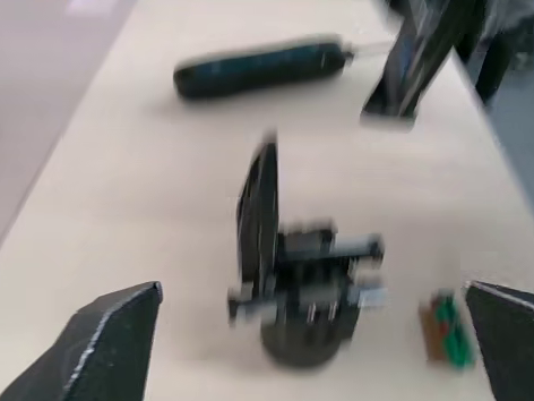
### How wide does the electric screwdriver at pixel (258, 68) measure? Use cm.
Approx. 3.6 centimetres

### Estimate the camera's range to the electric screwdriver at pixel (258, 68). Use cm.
Approx. 41.2 centimetres

